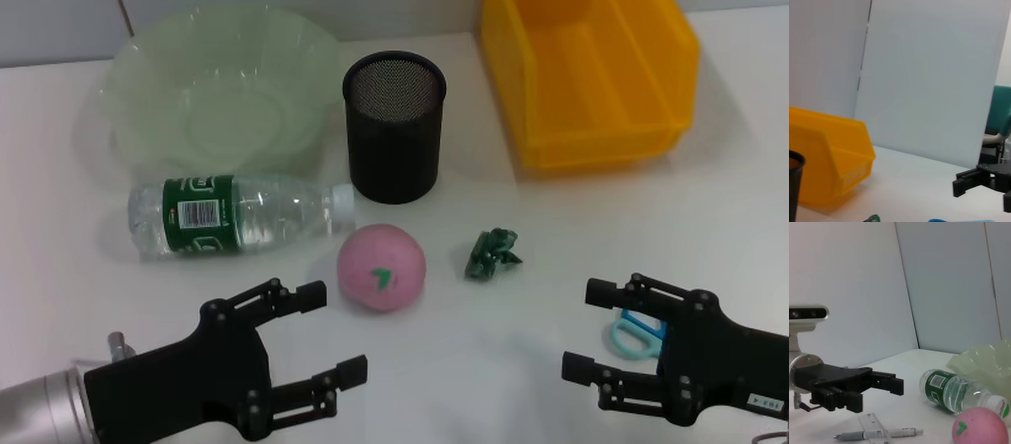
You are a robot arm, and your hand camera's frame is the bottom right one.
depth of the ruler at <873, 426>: 465 millimetres
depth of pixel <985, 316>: 686 millimetres
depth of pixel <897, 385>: 375 millimetres
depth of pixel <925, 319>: 929 millimetres
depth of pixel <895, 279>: 955 millimetres
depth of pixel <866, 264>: 906 millimetres
